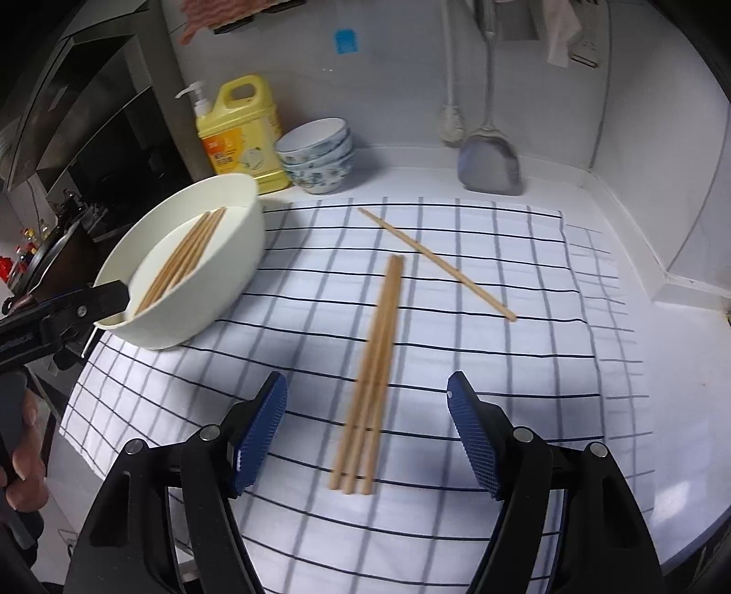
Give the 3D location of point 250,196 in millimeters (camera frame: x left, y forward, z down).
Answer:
(167, 354, -165)

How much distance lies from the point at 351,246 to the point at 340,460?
23.3 cm

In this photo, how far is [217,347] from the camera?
0.266 m

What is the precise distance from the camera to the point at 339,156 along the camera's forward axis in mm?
361

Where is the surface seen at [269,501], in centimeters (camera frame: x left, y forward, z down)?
(7.6, 17.3, 14.7)

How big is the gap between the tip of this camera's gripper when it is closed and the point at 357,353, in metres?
0.115

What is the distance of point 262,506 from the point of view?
0.170 meters

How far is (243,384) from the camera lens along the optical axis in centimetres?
23.9

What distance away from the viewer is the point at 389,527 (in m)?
0.156

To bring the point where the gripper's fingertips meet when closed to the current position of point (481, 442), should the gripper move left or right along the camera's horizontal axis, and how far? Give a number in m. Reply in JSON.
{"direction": "right", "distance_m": 0.035}

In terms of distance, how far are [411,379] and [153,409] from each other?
0.273 m

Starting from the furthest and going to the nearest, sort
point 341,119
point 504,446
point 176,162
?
point 176,162
point 341,119
point 504,446

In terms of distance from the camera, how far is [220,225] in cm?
37.1

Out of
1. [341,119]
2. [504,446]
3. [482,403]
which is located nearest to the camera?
[504,446]

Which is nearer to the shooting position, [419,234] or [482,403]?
[482,403]

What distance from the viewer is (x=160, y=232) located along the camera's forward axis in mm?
381

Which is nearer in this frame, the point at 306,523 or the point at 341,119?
the point at 306,523

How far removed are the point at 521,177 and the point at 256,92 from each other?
17.92 inches

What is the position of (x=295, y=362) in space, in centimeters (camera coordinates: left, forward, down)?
(6.4, 24.7, 4.5)

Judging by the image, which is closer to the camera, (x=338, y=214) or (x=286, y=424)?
(x=286, y=424)

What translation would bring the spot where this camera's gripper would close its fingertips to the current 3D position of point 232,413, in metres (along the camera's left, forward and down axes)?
(0.047, -0.046, -0.002)

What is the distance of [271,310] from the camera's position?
286mm

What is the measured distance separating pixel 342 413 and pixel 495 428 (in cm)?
15.6

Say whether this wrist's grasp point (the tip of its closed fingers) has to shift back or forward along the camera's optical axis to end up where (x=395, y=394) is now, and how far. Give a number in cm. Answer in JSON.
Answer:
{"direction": "forward", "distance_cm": 8.9}

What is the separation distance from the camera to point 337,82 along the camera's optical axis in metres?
0.339

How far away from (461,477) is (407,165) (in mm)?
462

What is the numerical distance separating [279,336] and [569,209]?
1.484ft
